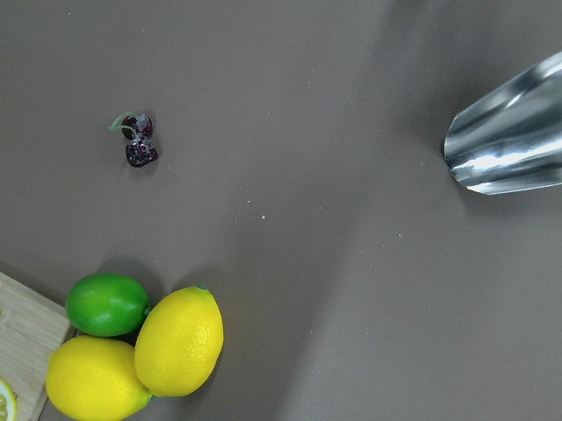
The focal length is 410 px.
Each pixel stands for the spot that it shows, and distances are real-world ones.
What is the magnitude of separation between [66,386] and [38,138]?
0.24m

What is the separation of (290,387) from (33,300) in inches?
9.78

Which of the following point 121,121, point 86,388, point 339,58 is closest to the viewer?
point 86,388

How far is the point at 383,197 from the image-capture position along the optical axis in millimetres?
345

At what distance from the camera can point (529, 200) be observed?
32.6cm

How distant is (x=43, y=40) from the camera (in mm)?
410

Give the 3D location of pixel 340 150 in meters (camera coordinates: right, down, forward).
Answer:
(0.051, -0.051, 0.353)

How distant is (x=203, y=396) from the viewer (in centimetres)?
35.8

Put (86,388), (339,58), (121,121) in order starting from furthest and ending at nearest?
(121,121) > (339,58) > (86,388)

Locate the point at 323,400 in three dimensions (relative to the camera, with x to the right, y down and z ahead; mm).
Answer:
(35, 161, 342)

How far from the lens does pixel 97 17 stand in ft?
1.32

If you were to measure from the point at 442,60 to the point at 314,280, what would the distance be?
216 mm

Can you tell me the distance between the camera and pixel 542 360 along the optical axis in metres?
0.32

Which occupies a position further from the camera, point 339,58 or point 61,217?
point 61,217

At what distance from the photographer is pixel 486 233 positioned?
33.0cm

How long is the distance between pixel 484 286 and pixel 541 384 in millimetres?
86

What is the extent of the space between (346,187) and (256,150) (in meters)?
0.09

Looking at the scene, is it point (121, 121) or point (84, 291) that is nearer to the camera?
point (84, 291)

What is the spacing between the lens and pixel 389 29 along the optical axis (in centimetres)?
35.3

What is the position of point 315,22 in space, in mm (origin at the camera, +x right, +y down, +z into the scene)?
(30, -168, 365)

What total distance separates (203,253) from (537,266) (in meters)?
0.28

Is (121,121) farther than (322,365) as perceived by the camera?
Yes

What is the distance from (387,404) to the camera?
0.33m
